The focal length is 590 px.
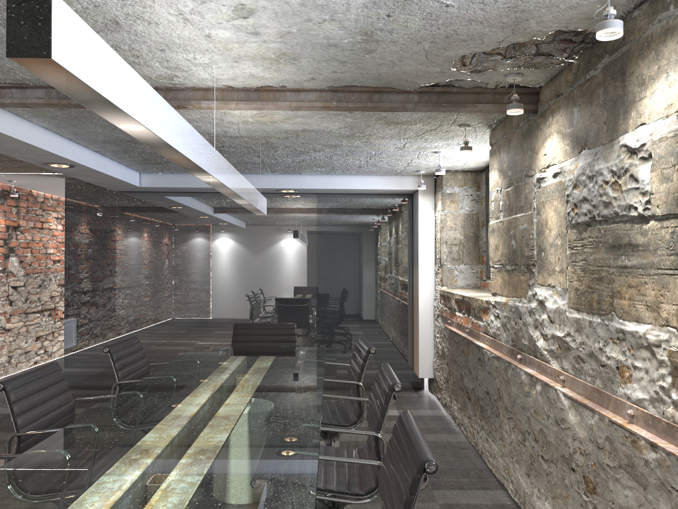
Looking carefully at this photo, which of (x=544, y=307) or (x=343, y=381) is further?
(x=343, y=381)

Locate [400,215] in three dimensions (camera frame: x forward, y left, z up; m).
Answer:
(6.07, -0.63, 0.41)

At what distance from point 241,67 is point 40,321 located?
4.07m

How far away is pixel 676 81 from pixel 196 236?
501 centimetres

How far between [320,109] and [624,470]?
203 centimetres

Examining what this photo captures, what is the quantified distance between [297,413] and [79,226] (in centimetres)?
460

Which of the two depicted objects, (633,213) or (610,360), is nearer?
(633,213)

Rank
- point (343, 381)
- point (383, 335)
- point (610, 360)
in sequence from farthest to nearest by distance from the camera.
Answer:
point (383, 335) > point (343, 381) > point (610, 360)

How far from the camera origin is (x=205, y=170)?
2116 millimetres

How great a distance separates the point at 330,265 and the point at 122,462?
4.39 metres

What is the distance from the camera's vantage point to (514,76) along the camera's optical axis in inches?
103

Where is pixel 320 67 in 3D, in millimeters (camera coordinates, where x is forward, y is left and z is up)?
(2558, 82, 815)

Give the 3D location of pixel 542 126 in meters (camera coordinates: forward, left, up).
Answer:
(2.79, -0.97, 0.61)

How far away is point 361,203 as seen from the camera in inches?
239

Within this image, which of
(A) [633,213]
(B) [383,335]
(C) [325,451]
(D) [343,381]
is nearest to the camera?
(A) [633,213]

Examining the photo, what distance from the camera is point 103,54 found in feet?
3.83

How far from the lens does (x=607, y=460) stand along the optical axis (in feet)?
6.89

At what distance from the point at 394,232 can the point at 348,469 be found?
379cm

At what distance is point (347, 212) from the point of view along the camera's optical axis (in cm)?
606

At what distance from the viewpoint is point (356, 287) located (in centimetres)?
605

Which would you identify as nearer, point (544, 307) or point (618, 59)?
point (618, 59)

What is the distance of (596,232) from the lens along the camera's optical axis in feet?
7.26

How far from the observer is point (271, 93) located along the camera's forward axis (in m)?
2.90
